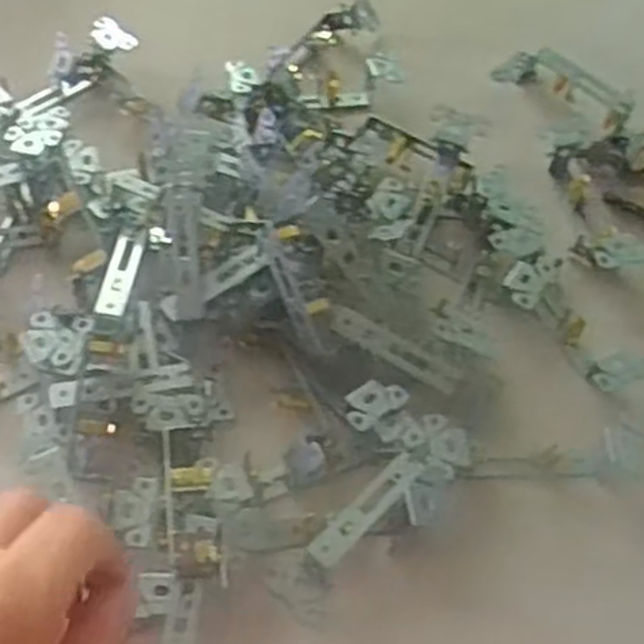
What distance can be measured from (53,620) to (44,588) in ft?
0.03

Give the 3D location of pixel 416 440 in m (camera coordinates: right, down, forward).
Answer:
(0.044, 0.056, 0.433)

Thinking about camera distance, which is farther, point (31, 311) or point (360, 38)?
point (360, 38)

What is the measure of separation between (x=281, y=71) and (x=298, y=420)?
0.23m

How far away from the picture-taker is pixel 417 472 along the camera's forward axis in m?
0.42

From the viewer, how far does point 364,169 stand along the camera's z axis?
0.53 m

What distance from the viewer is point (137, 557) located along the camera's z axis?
391mm

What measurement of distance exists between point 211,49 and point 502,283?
268mm

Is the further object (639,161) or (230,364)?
(639,161)

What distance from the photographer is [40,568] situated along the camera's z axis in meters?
0.27

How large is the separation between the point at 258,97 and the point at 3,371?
224mm

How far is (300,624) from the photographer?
16.00 inches

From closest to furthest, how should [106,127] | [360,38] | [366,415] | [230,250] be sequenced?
1. [366,415]
2. [230,250]
3. [106,127]
4. [360,38]

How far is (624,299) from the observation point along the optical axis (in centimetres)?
51.2

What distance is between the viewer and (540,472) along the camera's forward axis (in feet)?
1.49

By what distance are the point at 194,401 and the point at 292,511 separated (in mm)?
70

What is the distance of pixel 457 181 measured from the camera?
0.53 m

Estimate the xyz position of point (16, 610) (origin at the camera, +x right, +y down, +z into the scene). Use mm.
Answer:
(-89, 84, 256)

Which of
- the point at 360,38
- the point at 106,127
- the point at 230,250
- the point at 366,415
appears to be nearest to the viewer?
the point at 366,415

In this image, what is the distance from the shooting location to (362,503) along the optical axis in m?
0.41

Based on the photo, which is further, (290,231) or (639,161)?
(639,161)

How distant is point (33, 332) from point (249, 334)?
0.357 feet

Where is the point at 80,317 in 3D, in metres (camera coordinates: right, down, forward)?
(-0.123, -0.003, 0.456)
